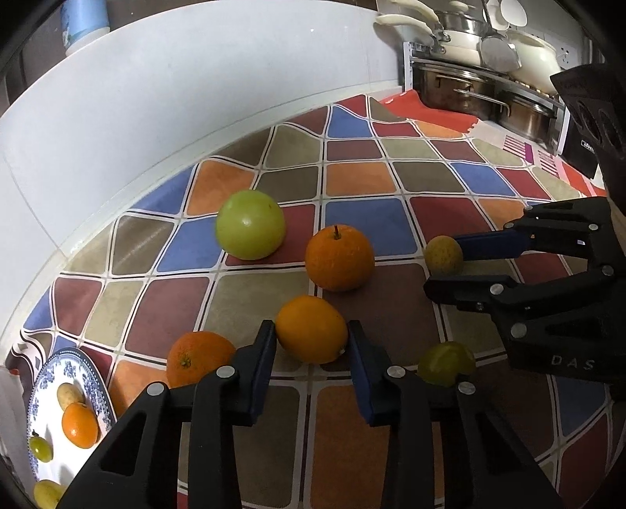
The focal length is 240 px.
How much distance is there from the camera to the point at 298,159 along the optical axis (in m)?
0.277

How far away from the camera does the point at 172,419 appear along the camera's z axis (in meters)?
0.059

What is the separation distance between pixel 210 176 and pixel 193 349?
204 millimetres

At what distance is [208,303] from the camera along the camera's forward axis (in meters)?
0.156

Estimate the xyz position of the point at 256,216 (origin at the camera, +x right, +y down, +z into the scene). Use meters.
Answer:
(-0.034, -0.032, 0.150)

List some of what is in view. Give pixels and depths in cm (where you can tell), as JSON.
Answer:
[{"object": "small yellow-green fruit", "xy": [446, 361], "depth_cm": 8.6}, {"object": "large green apple-like fruit", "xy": [250, 224], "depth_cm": 14.9}, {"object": "chequered multicoloured bench cloth", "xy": [367, 223], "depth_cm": 18.5}, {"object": "blue-and-white patterned plate", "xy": [98, 391]}, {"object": "small smooth orange citrus fruit", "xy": [310, 329], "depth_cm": 10.4}]

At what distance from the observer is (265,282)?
16.1cm

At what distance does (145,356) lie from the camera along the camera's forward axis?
13.3cm

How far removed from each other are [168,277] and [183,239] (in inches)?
1.84

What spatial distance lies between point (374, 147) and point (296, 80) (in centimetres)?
16.2

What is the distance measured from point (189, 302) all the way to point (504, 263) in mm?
238

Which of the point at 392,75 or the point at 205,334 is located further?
the point at 392,75

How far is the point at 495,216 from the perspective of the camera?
0.171 metres

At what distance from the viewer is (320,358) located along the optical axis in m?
0.106

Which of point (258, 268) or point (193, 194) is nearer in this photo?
point (258, 268)

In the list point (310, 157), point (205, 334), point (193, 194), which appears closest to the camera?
point (205, 334)

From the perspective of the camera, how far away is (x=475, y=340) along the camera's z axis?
0.362 ft

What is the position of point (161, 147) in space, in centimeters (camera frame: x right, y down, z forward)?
(-16.9, -13.4, 21.2)
